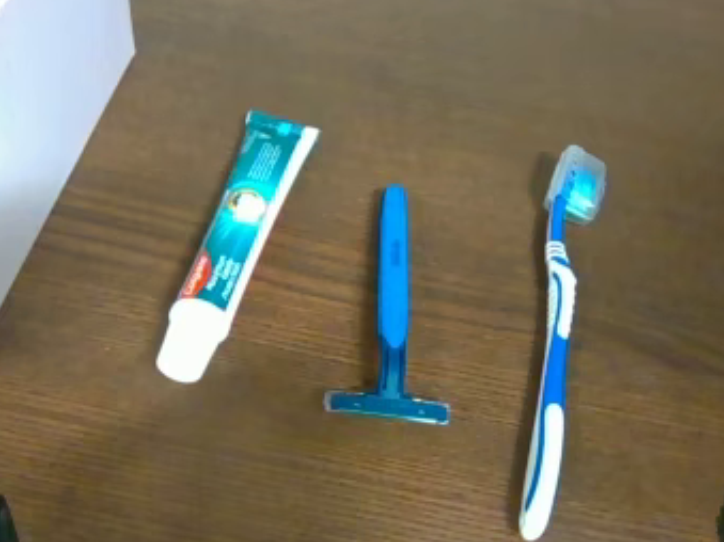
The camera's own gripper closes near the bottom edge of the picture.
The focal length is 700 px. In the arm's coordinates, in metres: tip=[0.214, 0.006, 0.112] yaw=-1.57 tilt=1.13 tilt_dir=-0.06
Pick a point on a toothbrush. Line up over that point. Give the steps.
Toothbrush: pixel (577, 178)
Spot straight below the gripper: below the picture
Error right in the picture ≈ 0.119 m
Error up in the picture ≈ 0.209 m
Picture right, in the arm's axes = (cos(yaw), sin(yaw)) = (cos(-1.57), sin(-1.57)) = (0.001, -1.000)
Picture up, in the arm's axes = (-sin(yaw), cos(yaw)) = (1.000, 0.001)
Move = error right · picture right + error up · picture up = 0.119 · (0.001, -1.000) + 0.209 · (1.000, 0.001) = (0.209, -0.119) m
New position = tip + move = (0.214, 0.006) + (0.209, -0.119) = (0.423, -0.113) m
Length of the move = √(0.209² + (-0.119)²) = 0.241 m
Lined up already (within 0.02 m)? 0.241 ≥ 0.02, so no
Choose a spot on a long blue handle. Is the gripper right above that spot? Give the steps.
Long blue handle: pixel (391, 269)
Spot straight below the gripper: below the picture
Error right in the picture ≈ 0.030 m
Error up in the picture ≈ 0.142 m
Picture right, in the arm's axes = (cos(yaw), sin(yaw)) = (cos(-1.57), sin(-1.57)) = (0.001, -1.000)
Picture up, in the arm's axes = (-sin(yaw), cos(yaw)) = (1.000, 0.001)
Move = error right · picture right + error up · picture up = 0.030 · (0.001, -1.000) + 0.142 · (1.000, 0.001) = (0.142, -0.030) m
New position = tip + move = (0.214, 0.006) + (0.142, -0.030) = (0.356, -0.024) m
Length of the move = √(0.142² + (-0.030)²) = 0.145 m
Lined up (within 0.02 m)? 0.145 ≥ 0.02, so no
